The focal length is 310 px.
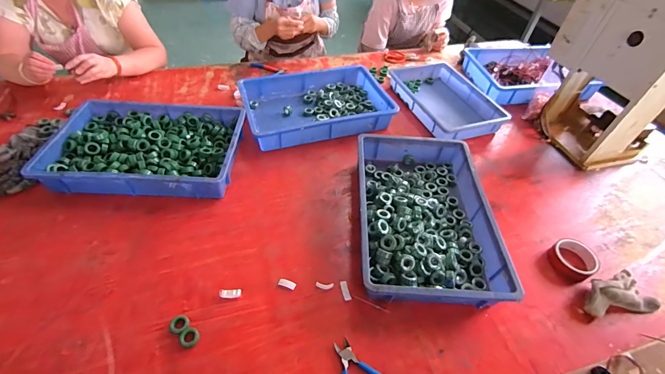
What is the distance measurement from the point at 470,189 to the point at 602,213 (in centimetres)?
37.3

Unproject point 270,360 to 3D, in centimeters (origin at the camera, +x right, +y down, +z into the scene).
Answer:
(-10.6, 29.7, 53.4)

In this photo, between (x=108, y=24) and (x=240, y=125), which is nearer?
(x=240, y=125)

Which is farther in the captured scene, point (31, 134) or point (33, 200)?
point (31, 134)

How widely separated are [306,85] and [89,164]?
2.143 ft

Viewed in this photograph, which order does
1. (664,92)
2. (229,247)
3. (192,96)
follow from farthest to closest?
(192,96), (664,92), (229,247)

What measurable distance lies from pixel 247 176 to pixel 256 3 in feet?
2.68

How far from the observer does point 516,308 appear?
2.021 feet

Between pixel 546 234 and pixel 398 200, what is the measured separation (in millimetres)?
372

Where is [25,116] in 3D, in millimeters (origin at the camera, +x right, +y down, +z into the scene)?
(-894, -207, 911)

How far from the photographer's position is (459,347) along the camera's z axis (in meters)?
0.57

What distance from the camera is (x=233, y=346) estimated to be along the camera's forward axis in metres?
0.54

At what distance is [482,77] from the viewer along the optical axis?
1160 mm

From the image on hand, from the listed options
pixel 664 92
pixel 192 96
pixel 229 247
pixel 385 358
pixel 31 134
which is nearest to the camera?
pixel 385 358

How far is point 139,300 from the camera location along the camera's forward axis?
0.58m

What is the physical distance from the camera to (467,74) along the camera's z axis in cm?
122.4

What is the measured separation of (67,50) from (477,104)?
1.42 meters

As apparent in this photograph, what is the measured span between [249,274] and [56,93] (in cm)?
90.6

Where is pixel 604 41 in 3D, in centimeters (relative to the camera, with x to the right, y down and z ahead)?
(70.5, -37.9, 81.1)

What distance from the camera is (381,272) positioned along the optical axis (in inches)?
23.89

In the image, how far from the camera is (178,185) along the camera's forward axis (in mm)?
709

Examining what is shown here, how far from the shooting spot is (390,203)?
0.70 m

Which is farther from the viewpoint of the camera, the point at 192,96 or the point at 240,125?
the point at 192,96
